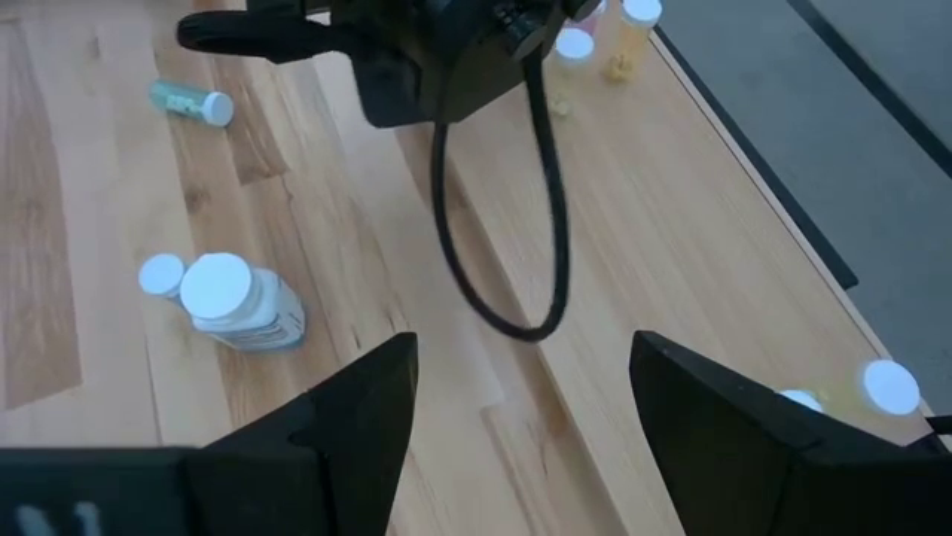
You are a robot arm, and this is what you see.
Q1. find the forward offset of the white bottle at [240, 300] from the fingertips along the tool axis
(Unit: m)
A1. Estimated 0.146 m.

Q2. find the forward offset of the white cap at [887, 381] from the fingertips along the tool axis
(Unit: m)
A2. Estimated 0.108 m.

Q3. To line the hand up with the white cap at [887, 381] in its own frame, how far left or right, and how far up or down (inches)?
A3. The sideways and vertical offset from the gripper's axis to the white cap at [887, 381] is 7.4 in to the right and 3.1 in down.

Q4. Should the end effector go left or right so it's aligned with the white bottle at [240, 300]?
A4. Left, as far as I can tell.

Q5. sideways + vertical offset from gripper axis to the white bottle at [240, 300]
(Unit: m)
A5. Shift 0.145 m to the left and 0.052 m down.

